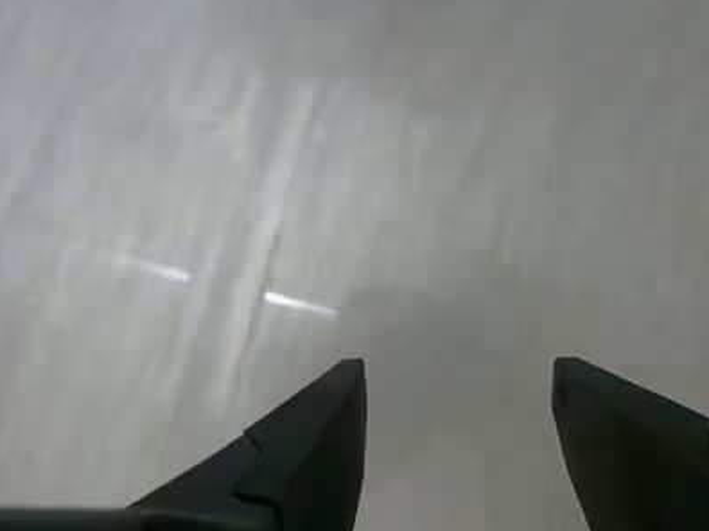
The depth of the point at <173, 63> is 21 cm.
The point at <419, 49> and the point at <139, 332> sit about 14 cm from each other.
Along the camera's viewing axis, the point at <218, 128> is 21 cm out.
The point at <22, 375> lies at roughly 20 cm from the camera.
